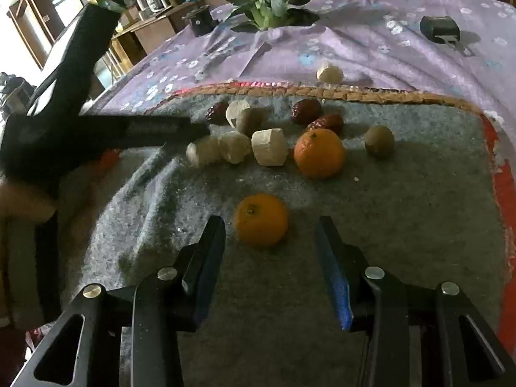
Which side of the frame, left or right, holds the small brown round fruit @ x=379, y=140?
=> Right
If the arm must stay on the far side of the small brown round fruit @ x=379, y=140 from the orange @ x=259, y=216, which side of the small brown round fruit @ x=379, y=140 should it be on, left or right?
=> Right
